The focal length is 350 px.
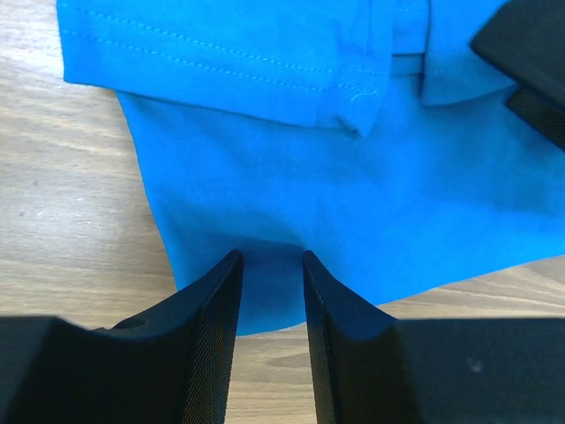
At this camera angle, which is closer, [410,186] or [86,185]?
[86,185]

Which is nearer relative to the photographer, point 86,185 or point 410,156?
point 86,185

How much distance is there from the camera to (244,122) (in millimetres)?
131

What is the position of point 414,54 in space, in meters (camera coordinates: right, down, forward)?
(0.049, -0.061, 0.130)

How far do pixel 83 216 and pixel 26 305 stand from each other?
4.3 centimetres

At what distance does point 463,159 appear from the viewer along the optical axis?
0.531 ft

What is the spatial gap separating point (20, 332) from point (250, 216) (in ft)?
0.364

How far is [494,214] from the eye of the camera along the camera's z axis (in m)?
0.174

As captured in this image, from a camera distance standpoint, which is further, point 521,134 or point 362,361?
point 521,134

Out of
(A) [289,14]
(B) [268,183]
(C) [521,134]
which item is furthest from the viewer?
(C) [521,134]

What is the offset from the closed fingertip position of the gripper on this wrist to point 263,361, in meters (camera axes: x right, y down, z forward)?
(-0.005, 0.057, 0.025)

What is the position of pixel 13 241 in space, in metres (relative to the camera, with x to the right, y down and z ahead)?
(-0.102, 0.009, 0.129)

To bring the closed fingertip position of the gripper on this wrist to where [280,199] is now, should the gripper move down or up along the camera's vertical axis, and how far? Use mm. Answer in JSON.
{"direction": "up", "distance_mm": 24}

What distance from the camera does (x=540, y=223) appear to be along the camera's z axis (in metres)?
0.181

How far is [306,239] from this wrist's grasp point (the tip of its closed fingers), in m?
0.017

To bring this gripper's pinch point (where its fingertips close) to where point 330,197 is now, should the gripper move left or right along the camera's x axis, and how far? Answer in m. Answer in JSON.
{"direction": "right", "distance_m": 0.026}

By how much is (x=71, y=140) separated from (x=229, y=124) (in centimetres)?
5.7

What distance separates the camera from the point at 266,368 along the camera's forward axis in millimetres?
176

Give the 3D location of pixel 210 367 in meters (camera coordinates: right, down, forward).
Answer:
(-0.020, 0.040, 0.090)

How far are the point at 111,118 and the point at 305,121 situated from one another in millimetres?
71

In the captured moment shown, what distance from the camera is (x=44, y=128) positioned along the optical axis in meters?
0.121

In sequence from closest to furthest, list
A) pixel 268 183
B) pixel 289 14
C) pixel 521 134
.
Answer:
1. pixel 289 14
2. pixel 268 183
3. pixel 521 134

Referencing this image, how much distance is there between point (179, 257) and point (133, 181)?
0.115 ft

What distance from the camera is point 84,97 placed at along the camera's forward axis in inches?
4.80

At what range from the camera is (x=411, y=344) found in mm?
34

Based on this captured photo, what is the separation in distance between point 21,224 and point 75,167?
0.030 m

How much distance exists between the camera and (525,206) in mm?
177
